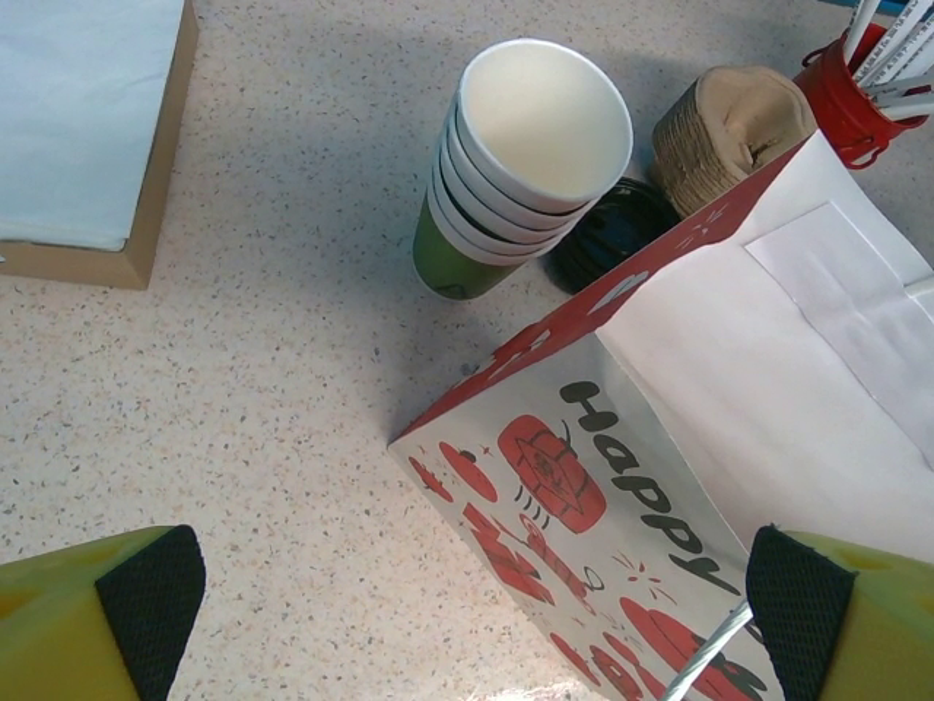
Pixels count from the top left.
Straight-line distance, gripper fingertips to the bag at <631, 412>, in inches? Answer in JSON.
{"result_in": 2.4}
